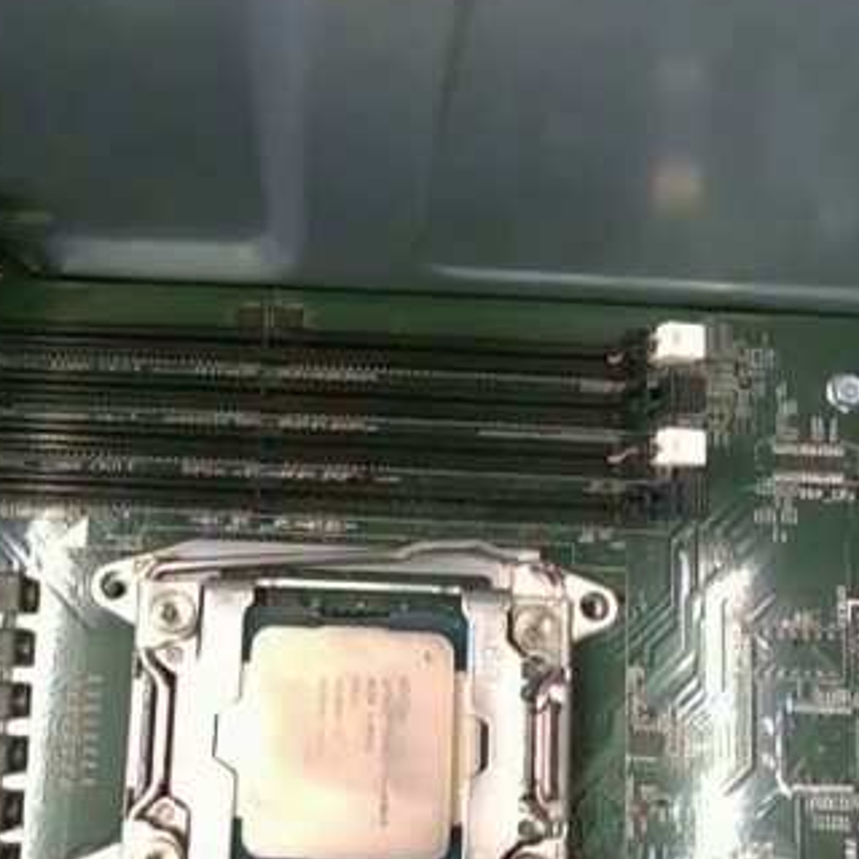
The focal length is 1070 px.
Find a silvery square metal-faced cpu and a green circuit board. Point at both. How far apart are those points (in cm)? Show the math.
Silvery square metal-faced cpu: pixel (355, 710), depth ≈ 19.8 cm
Green circuit board: pixel (795, 696), depth ≈ 20.8 cm
Gap in the image plane ≈ 8.7 cm
Depth gap = 20.8 - 19.8 = 1.0 cm
Straight-line distance = √(gap in the image plane² + depth gap²) = √(8.7² + 1.0²) = 8.8 cm
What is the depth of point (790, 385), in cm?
21.8
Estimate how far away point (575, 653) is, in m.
0.209
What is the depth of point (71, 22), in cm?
14.2
